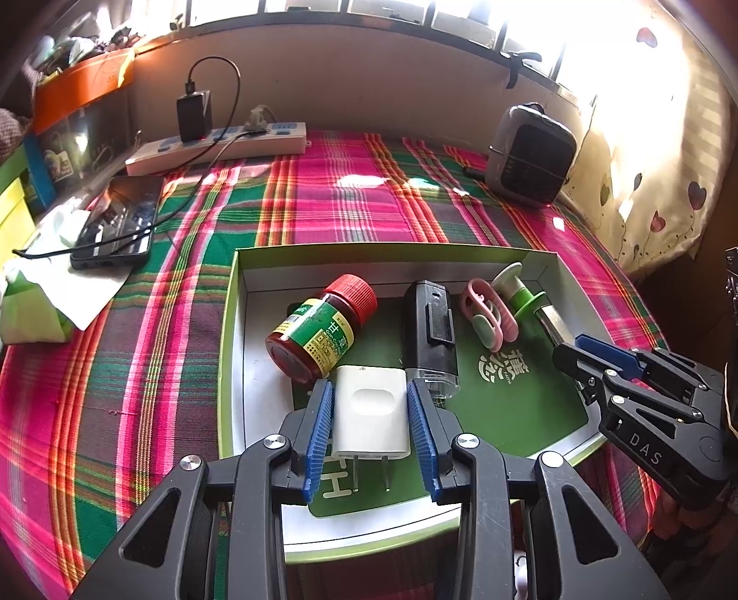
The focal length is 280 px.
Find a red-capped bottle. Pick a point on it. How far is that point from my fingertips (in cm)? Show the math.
Where the fingertips would meet: at (367, 388), depth ≈ 13.1 cm
Red-capped bottle: at (322, 333), depth ≈ 12.2 cm
Forward = object depth - fingertip depth = 12.2 - 13.1 = -0.9 cm
Right of the fingertips ≈ -1.9 cm
Down from the fingertips ≈ -2.7 cm
Straight-line distance = √(forward² + right² + down²) = √((-0.9)² + (-1.9)² + (-2.7)²) = 3.4 cm
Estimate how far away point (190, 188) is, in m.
0.237
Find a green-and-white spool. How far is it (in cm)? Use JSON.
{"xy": [516, 290], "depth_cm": 17.1}
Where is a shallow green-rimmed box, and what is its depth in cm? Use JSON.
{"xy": [229, 333], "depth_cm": 11.6}
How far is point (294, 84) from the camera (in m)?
0.342
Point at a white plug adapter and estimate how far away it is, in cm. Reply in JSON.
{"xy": [371, 415], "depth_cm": 11.3}
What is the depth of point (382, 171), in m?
0.307
